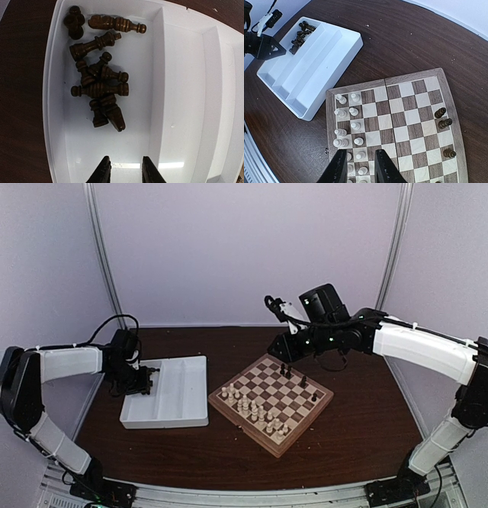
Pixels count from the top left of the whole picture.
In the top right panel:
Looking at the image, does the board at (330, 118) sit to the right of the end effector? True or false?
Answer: False.
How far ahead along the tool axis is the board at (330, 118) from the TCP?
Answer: 19.5 centimetres more.
